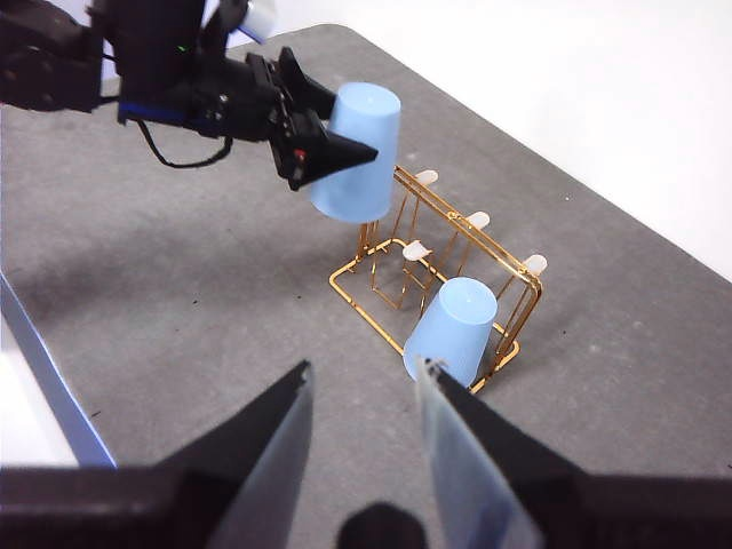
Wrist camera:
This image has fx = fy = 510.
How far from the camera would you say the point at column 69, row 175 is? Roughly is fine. 28 inches
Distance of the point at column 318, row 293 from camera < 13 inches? No
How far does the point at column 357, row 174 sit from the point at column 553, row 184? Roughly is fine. 20 inches
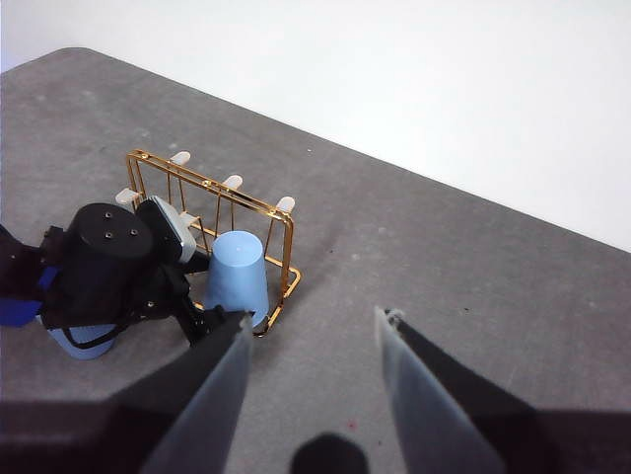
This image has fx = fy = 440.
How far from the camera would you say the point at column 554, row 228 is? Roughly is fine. 33 inches
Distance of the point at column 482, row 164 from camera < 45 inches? Yes
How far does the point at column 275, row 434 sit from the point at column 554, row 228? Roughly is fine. 25 inches
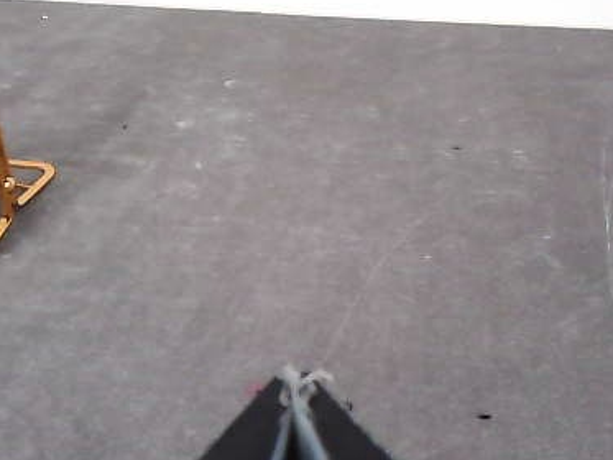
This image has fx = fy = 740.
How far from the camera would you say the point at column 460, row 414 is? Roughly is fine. 11 inches
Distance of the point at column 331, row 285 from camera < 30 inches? Yes
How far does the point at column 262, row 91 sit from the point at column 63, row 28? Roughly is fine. 9 inches
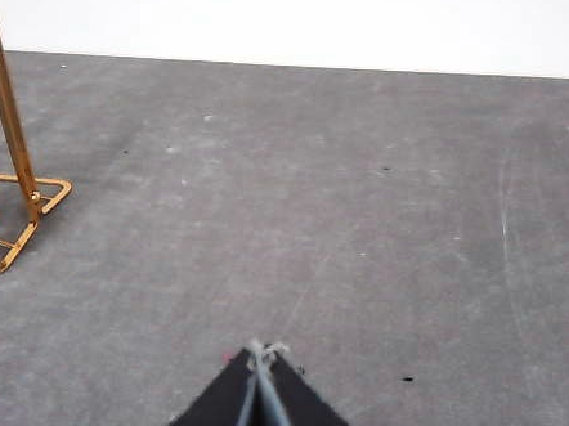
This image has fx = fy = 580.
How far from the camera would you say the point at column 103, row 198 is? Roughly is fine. 17 inches
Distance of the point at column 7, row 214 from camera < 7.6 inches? No
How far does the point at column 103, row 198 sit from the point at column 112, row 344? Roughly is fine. 6 inches
